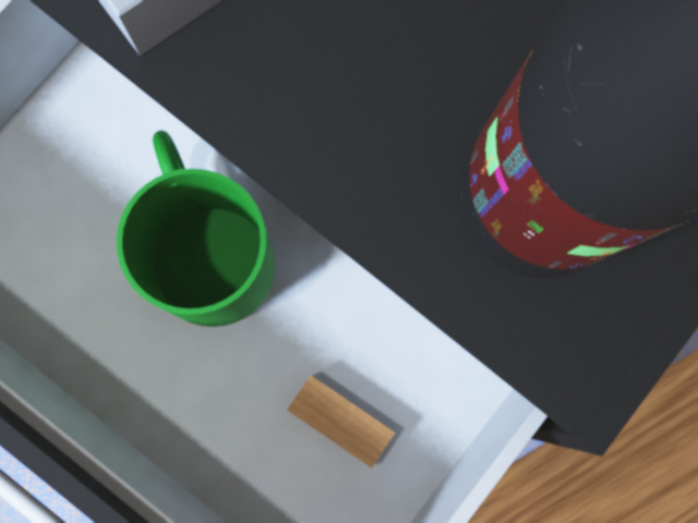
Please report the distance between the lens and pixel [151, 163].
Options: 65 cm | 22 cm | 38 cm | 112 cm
65 cm
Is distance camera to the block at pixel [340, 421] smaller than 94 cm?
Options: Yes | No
Yes
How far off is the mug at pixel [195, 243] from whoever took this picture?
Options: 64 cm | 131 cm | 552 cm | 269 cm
64 cm
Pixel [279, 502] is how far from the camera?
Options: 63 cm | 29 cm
63 cm
